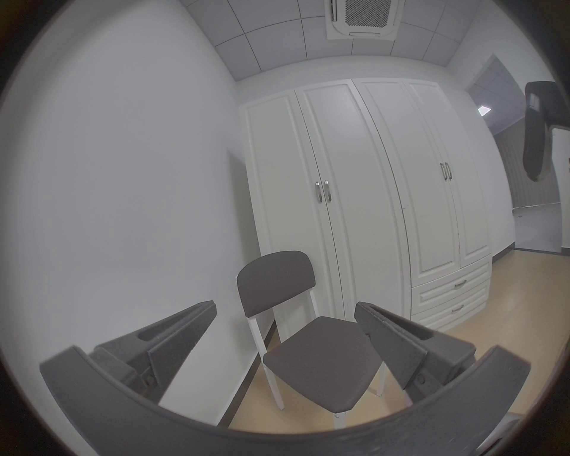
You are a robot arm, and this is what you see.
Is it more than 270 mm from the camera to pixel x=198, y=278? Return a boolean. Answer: True
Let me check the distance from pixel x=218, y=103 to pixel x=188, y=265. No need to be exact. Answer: approx 1371 mm
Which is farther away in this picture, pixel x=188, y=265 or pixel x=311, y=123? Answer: Pixel x=311, y=123 is further.
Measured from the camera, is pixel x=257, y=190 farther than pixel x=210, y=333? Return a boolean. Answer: True
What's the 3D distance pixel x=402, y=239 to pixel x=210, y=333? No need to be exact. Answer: ~1053 mm
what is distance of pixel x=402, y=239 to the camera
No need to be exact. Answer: Maybe 685 mm.
